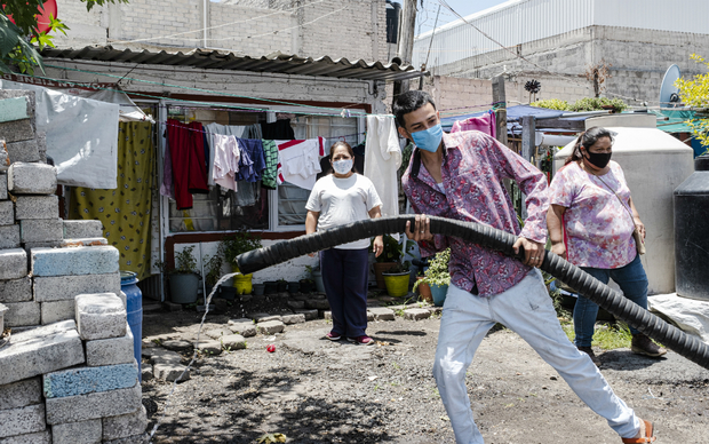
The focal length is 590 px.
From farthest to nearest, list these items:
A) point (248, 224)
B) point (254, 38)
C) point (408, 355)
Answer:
point (254, 38)
point (248, 224)
point (408, 355)

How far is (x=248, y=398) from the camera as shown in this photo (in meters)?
4.60

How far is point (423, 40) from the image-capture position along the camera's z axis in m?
28.6

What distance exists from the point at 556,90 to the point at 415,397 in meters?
16.7

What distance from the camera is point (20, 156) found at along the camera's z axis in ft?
12.8

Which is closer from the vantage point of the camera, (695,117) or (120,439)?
(120,439)

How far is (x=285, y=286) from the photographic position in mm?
8875

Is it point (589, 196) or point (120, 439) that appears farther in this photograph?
point (589, 196)

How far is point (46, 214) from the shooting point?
12.5 ft

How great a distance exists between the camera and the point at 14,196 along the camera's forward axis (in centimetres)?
371

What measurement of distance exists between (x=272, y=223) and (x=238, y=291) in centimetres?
118

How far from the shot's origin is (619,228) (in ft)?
16.0

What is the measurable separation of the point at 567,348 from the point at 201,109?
267 inches

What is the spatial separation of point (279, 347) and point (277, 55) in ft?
12.7

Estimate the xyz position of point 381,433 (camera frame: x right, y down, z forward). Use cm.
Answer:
(17, 137, 385)

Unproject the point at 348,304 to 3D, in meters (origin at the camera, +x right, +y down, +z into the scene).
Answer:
(-0.07, 0.87, 6.25)

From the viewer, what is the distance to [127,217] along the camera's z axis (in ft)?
26.1

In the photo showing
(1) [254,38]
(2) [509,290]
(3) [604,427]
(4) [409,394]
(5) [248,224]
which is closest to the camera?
(2) [509,290]

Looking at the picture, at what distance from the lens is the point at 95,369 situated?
315 centimetres

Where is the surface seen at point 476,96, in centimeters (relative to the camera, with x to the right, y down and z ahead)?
(348, -358, 1697)

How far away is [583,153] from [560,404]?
2089 mm

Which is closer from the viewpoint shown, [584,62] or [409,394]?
[409,394]

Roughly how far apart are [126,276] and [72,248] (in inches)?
32.2
